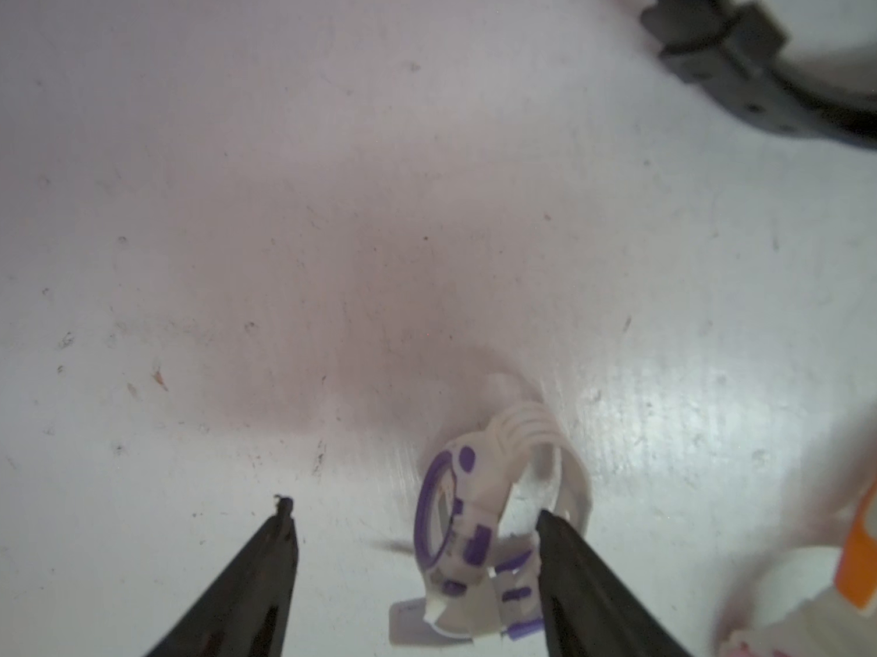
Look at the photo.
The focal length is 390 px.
Q: Drawing a vertical line through the black watch located at x=722, y=39, how many of the white-and-purple watch located at x=478, y=570 and the black watch located at x=722, y=39 lie strictly to its right in the picture: one or none?
A) one
B) none
A: B) none
Q: Seen from the camera, is the motion right or left when the hand shifts sideways from where the white-and-purple watch located at x=478, y=570 is to where the black watch located at x=722, y=39 is?
A) right
B) left
A: A) right
